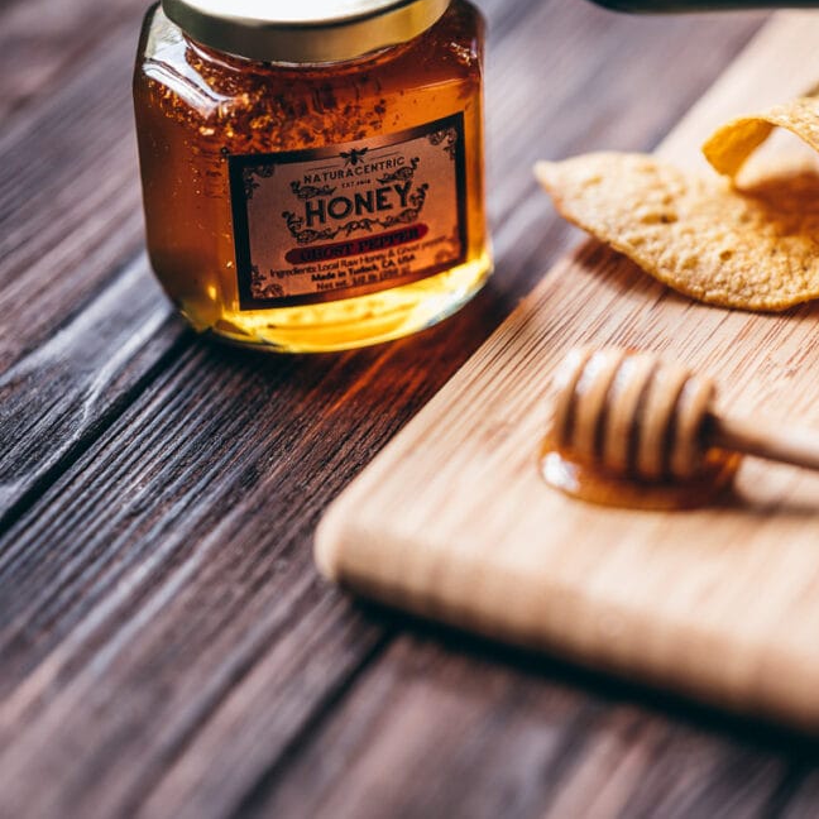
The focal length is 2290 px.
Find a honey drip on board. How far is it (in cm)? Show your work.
Position in the image: (633, 489)
Edges: (540, 474), (732, 484)
Apparent span = sqrt((732 - 540)^2 + (484 - 474)^2) = 192 px
Real span ≈ 3.0 cm
Distance from the camera = focal length * real span / apparent span = 2290 * 3.0 / 192 = 35.8 cm
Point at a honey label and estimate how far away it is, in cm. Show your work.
Position in the image: (348, 215)
Edges: (234, 250), (465, 181)
Apparent span = sqrt((465 - 234)^2 + (250 - 181)^2) = 241 px
Real span ≈ 4.0 cm
Distance from the camera = focal length * real span / apparent span = 2290 * 4.0 / 241 = 38.0 cm
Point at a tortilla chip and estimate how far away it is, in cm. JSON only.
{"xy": [718, 229], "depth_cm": 41.1}
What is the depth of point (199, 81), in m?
0.373
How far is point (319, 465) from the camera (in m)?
0.382
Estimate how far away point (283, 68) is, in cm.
37.0
